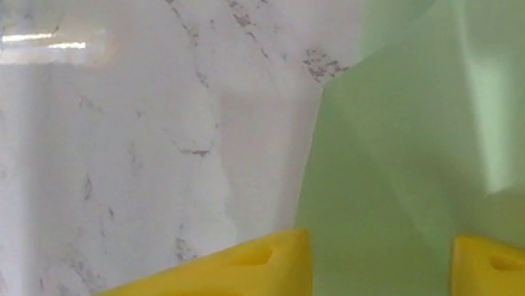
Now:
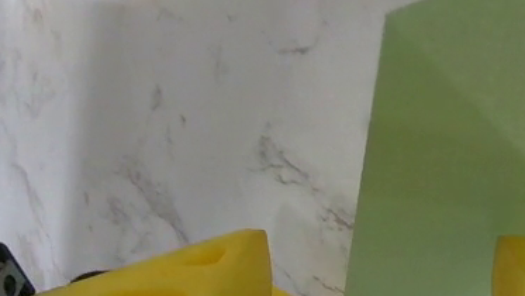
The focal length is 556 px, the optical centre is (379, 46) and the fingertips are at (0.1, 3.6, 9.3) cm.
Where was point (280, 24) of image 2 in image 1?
[180, 124]
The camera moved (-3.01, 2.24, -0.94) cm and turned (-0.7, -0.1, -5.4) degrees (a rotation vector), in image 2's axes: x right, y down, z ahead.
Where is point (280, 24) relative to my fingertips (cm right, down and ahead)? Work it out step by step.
Same point in image 1: (180, 124)
Lens distortion: small
With the camera's turn undone = (180, 124) rotated by (0.7, 0.1, 5.4) degrees = (175, 98)
Disparity in x = 175 - 280 = -105 px
Pixels from centre = 175 - 379 = -204 px
Depth = (focal length × move right - pixels from centre × move ahead) / disparity = (556 × (-3.01) - (-204) × (-0.94)) / (-105) = (-1673.56 - 191.76) / (-105) = -1865.32 / (-105) = 17.8 cm
Right of the camera = (x - centre x) × depth / focal length = (280 - 379) × 17.8 / 556 = -3.2 cm
Down from the camera = (y - centre y) × depth / focal length = (24 - 46) × 17.8 / 556 = -0.7 cm
Offset = (right, down, depth) - fingertips = (-3.2, -0.7, 17.8) - (0.1, 3.6, 9.3) = (-3.3, -4.3, 8.5) cm
Would the fingertips close on that exact spot? no
